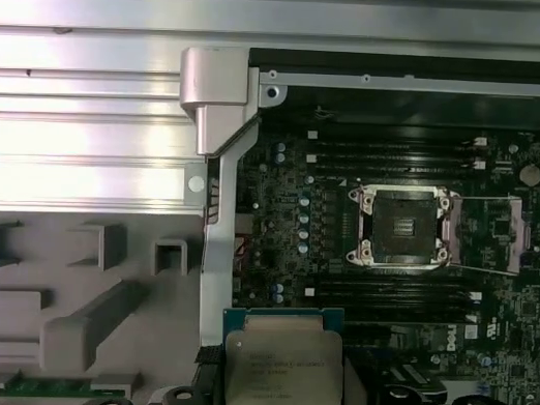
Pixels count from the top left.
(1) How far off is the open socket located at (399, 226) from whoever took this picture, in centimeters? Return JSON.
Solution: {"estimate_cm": 37.4}
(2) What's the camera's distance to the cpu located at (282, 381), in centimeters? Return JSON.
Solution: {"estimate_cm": 14.4}
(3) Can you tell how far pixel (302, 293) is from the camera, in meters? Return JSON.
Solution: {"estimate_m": 0.370}
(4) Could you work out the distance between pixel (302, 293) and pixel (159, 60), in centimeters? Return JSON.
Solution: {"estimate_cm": 25.2}
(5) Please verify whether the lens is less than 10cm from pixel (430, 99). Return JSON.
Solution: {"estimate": false}
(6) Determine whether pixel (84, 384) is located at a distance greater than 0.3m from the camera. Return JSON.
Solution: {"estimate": true}
